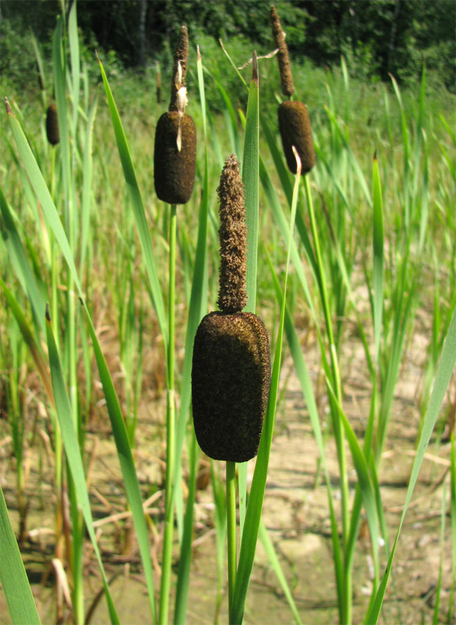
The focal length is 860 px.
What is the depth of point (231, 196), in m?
0.36
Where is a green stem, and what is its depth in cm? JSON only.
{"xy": [338, 394], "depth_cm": 68.6}
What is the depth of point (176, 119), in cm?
53.2
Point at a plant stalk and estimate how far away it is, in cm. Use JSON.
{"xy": [231, 532], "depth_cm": 40.1}
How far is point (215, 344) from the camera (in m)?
0.37
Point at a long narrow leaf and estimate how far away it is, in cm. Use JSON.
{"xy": [137, 207], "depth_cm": 52.6}
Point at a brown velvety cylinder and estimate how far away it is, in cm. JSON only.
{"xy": [231, 385], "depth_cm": 37.7}
